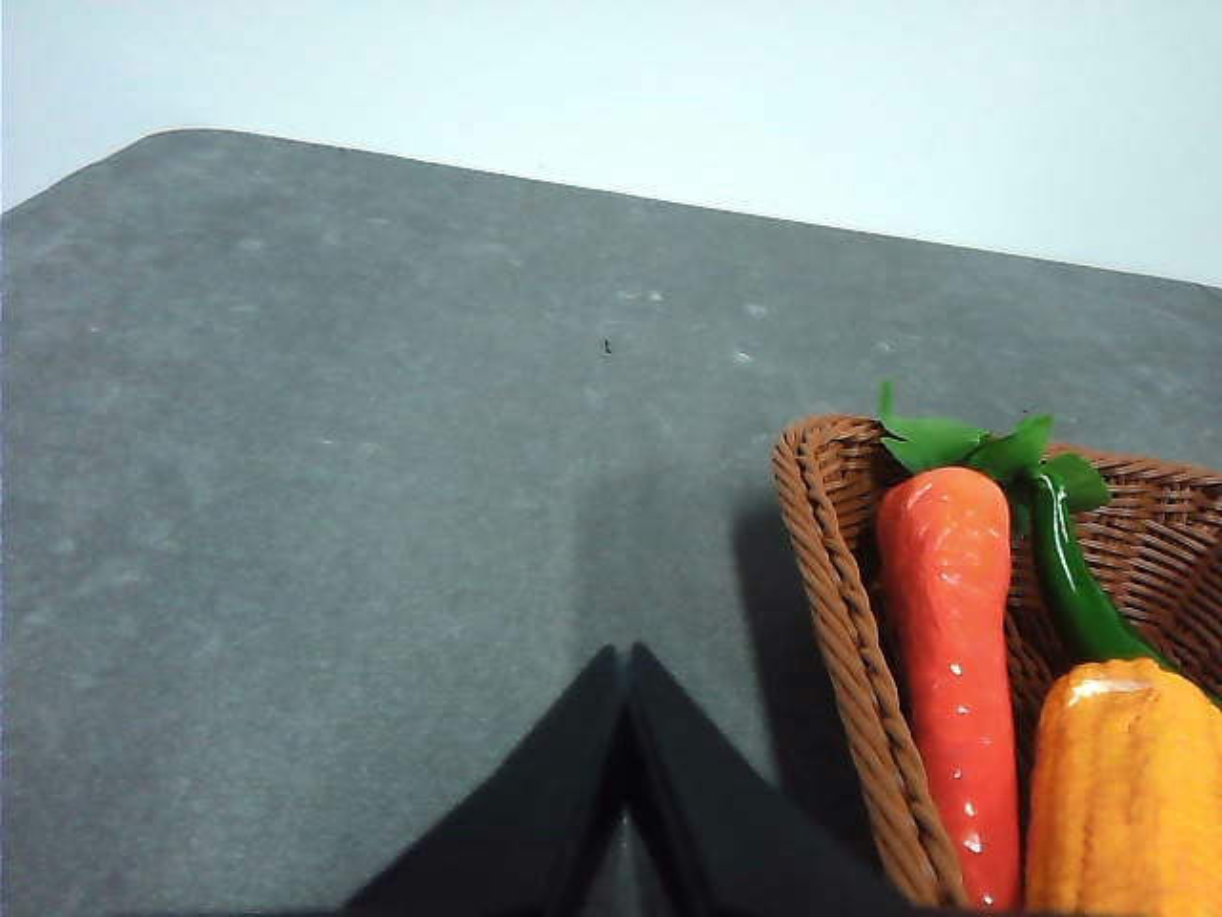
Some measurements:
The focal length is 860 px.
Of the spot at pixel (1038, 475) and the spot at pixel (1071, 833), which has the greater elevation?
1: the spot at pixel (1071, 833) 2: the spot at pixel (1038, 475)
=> 2
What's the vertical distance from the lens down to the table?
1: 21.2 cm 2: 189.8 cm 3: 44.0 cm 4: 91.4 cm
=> 1
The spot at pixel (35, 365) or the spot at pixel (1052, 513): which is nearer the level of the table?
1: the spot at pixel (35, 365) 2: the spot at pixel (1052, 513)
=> 1
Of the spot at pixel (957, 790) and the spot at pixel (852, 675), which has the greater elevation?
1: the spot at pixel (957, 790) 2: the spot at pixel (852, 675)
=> 2
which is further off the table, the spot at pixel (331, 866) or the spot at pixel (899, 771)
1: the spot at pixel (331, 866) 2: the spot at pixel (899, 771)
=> 2
